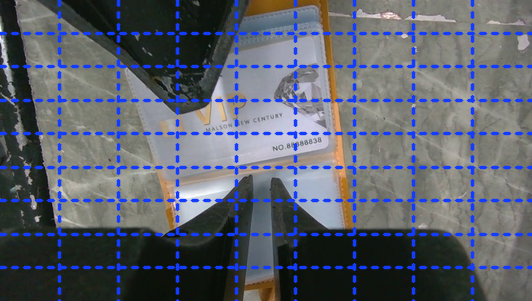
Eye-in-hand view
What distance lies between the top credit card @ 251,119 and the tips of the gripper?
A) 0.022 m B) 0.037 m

B

